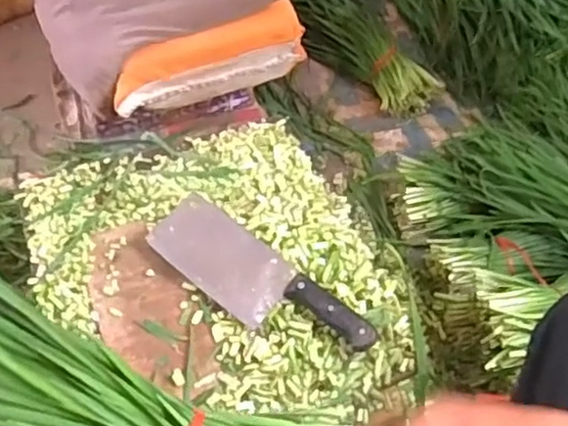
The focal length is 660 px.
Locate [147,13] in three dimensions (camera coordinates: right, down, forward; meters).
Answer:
(-0.209, -0.307, 1.031)

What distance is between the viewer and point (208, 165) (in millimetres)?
893

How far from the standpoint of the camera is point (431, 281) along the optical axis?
105.2 cm

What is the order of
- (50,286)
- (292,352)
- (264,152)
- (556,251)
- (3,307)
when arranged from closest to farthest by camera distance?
(3,307), (292,352), (50,286), (264,152), (556,251)

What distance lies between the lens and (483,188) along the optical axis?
1103mm

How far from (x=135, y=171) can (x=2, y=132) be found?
558mm

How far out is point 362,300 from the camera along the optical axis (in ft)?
2.452

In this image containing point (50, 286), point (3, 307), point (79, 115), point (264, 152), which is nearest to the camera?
point (3, 307)

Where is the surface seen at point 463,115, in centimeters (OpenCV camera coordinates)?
(35.7, -19.4, 128.6)

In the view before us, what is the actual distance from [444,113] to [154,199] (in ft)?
2.238

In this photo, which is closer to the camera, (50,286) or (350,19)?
(50,286)

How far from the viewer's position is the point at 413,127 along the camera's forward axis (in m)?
1.309

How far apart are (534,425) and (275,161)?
1.939 ft

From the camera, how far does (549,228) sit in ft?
3.470

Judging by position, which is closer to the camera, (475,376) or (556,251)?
(475,376)

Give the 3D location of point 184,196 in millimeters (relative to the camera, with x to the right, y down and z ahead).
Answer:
(-122, -21, 834)

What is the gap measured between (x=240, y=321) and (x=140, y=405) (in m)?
0.283

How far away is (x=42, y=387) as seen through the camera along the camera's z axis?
441mm

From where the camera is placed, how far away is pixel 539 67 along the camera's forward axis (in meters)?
1.227

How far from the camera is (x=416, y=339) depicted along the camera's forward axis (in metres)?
0.718

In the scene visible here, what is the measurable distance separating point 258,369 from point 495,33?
0.922 m

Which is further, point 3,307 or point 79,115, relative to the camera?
point 79,115

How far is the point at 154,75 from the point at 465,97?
2.230ft
